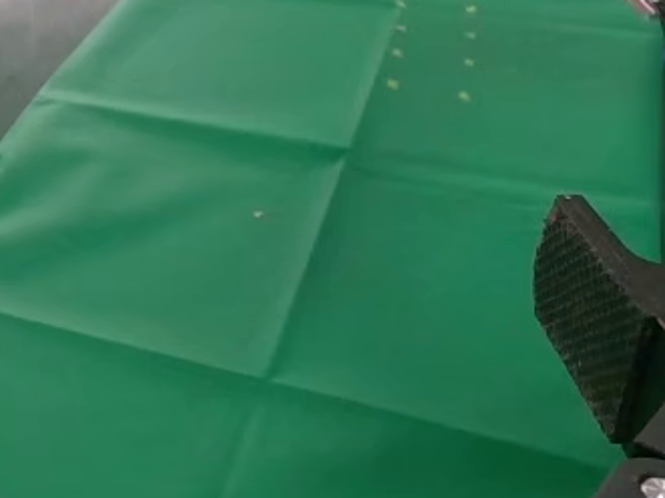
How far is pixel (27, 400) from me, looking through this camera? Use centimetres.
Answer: 60.0
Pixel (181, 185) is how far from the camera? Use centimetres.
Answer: 76.5
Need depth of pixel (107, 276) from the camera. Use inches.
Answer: 27.0
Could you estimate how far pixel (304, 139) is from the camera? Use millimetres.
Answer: 824
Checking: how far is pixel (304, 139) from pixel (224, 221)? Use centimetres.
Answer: 13.3
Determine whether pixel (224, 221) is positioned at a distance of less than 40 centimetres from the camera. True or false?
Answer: False
